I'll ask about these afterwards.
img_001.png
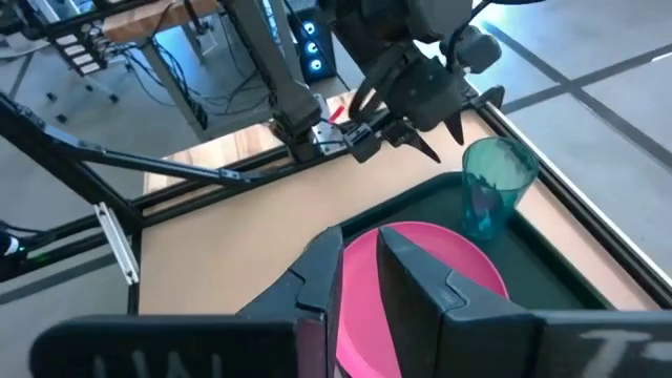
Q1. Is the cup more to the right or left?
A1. right

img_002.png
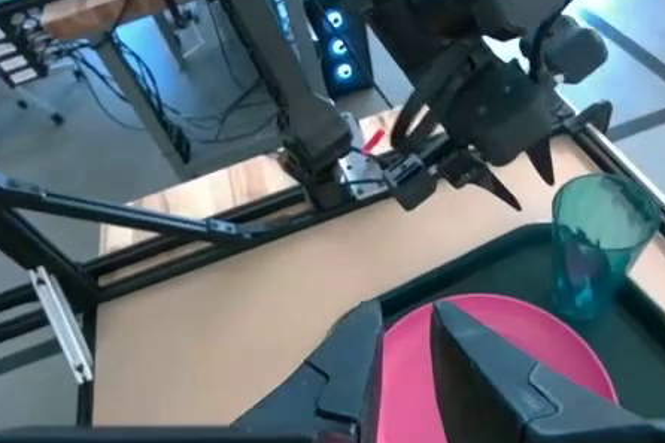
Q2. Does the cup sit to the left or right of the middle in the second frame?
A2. right

